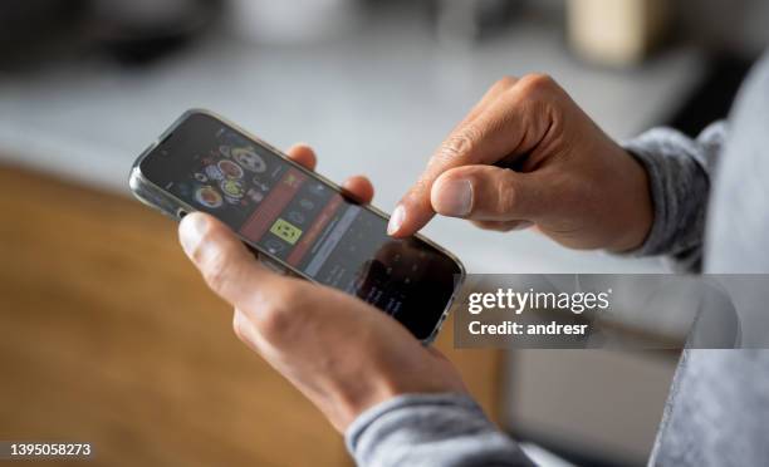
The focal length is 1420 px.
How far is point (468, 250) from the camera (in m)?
0.740
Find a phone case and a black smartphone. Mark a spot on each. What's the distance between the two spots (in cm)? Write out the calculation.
Phone case: at (272, 263), depth ~ 57.2 cm
Black smartphone: at (295, 219), depth ~ 59.5 cm
Difference across the image ~ 2.0 cm
Depth difference = 59.5 - 57.2 = 2.3 cm
Straight-line distance = sqrt(difference across the image**2 + depth difference**2) = sqrt(2.0**2 + 2.3**2) = 3.0 cm
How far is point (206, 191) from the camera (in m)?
0.581
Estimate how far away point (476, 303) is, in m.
0.598
